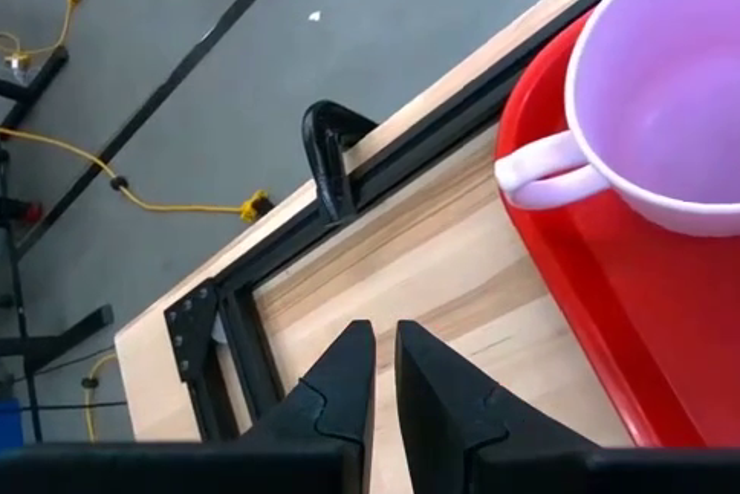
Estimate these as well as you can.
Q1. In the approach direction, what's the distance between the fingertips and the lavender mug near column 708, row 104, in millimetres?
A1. Estimated 122 mm.

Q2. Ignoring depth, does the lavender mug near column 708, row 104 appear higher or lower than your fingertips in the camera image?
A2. In the camera image, the lavender mug near column 708, row 104 appears higher than the fingertips.

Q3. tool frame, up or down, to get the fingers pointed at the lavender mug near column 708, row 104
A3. Shift up.

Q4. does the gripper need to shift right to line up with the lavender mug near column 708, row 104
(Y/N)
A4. Y

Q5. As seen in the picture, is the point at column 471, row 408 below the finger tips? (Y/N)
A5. Y.

